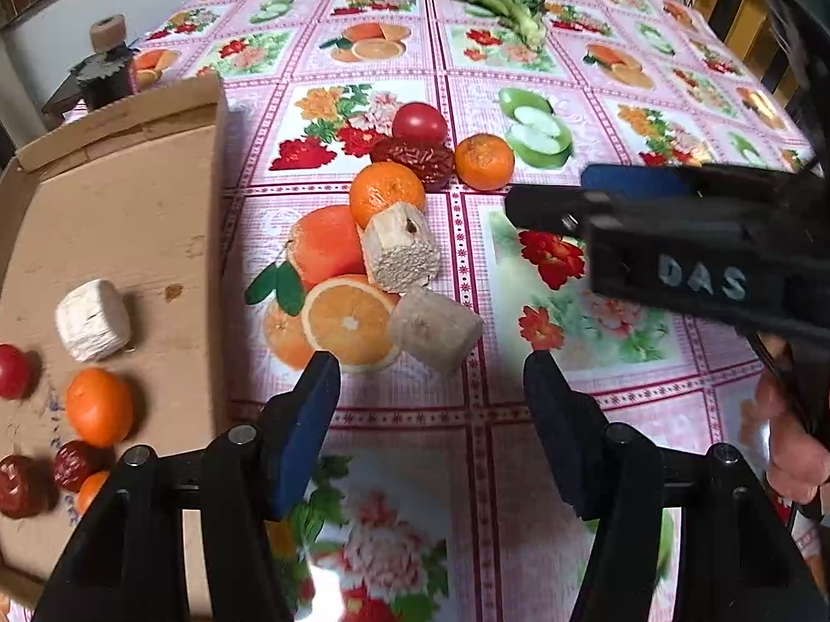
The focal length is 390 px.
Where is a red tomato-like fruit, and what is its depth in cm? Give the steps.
Position in the image: (417, 121)
Edges: (393, 117), (446, 125)
Size in the image = sqrt((446 - 393)**2 + (125 - 117)**2) = 54 px
Real size ~ 3.1 cm
Distance = focal length * real size / size in the image = 390 * 3.1 / 54 = 22.4 cm
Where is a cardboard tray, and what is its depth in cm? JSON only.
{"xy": [115, 194], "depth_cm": 18.7}
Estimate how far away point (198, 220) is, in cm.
18.4
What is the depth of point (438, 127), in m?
0.210
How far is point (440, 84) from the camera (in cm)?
26.7
